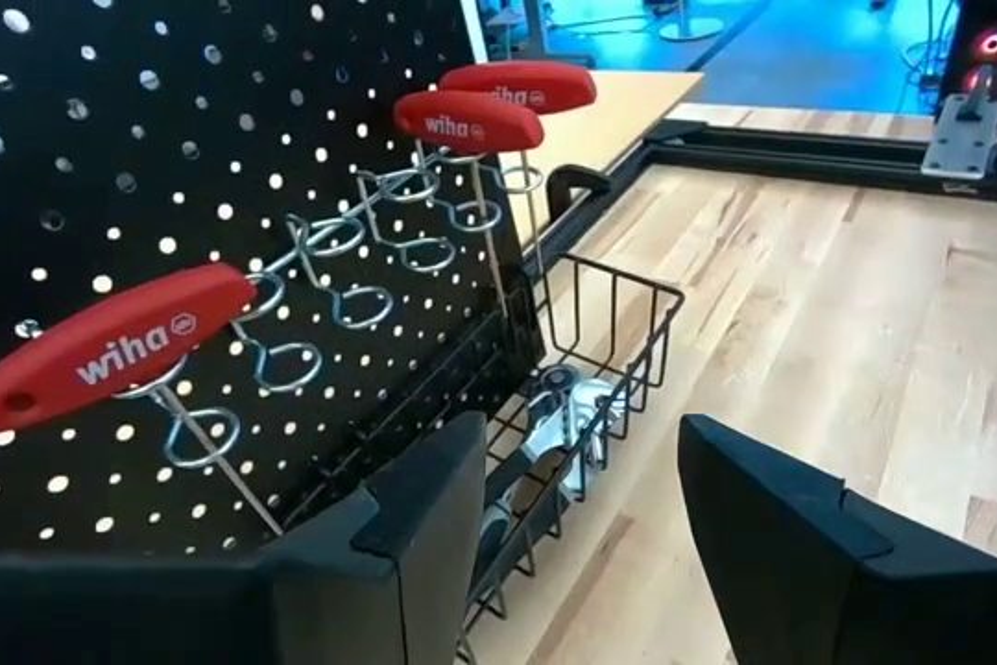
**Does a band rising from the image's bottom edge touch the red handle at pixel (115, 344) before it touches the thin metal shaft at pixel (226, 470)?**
no

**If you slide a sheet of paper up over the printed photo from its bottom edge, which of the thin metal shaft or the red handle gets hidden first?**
the thin metal shaft

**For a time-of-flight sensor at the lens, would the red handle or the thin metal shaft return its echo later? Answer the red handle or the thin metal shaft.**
the thin metal shaft

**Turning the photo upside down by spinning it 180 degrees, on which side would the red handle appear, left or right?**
right

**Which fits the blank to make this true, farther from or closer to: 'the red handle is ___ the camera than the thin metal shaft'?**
closer to

